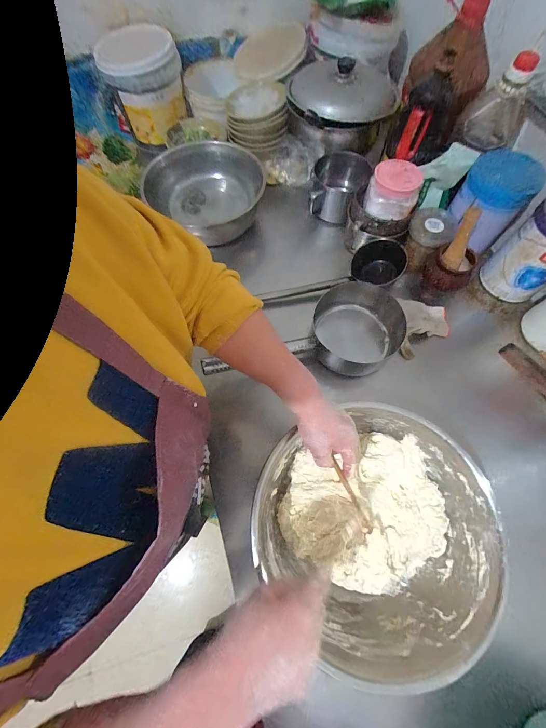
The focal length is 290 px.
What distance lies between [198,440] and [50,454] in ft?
0.50

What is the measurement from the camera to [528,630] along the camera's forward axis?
18.75 inches

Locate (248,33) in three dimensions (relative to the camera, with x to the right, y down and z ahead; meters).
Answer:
(-0.078, -1.051, 0.918)

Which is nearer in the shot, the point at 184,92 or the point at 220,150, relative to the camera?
the point at 220,150

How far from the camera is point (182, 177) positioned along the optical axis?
77.6 centimetres

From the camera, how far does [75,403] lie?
20.2 centimetres

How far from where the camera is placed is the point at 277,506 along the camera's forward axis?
49.0cm

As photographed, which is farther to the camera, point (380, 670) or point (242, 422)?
point (242, 422)

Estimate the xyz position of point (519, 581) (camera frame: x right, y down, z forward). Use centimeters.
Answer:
(43.5, 38.4, 50.9)

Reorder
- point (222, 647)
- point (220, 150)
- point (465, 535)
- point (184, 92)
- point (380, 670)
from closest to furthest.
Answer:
point (222, 647) → point (380, 670) → point (465, 535) → point (220, 150) → point (184, 92)

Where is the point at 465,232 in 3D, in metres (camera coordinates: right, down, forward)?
(0.385, -0.263, 0.577)

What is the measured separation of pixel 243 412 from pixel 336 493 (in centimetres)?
25.4

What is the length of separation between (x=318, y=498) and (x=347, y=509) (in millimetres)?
48

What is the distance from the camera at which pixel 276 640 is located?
237mm

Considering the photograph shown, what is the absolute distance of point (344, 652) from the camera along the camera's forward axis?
0.36 metres

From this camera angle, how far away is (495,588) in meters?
0.37

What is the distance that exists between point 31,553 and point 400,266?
2.492ft

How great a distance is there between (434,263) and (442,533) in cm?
53.7

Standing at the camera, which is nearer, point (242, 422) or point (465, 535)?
point (465, 535)

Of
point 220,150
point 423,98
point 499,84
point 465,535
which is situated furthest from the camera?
point 220,150

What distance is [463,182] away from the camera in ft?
1.97

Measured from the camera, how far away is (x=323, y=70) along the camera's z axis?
2.578 ft

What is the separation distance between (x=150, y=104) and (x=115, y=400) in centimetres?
106.7
